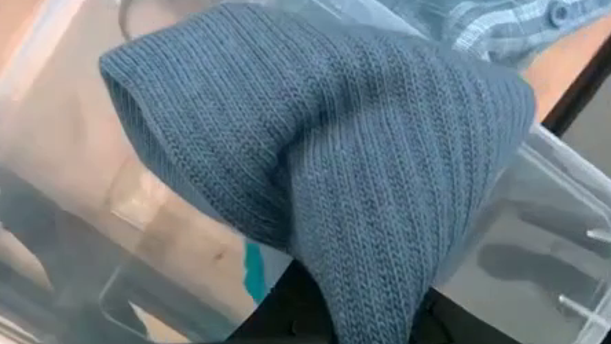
* **measured distance the teal cloth near (366, 146) to point (48, 336):** 31.0 centimeters
* **distance from camera to the teal cloth near (366, 146):** 8.4 centimeters
* **depth to point (57, 258):** 30.5 centimeters
* **point (114, 230) depth value:** 31.0 centimeters
* **point (48, 336) vs point (436, 102) nearer camera:** point (436, 102)
* **farther one between point (244, 81) and point (4, 245):** point (4, 245)
* **point (209, 311) camera depth:** 32.4 centimeters
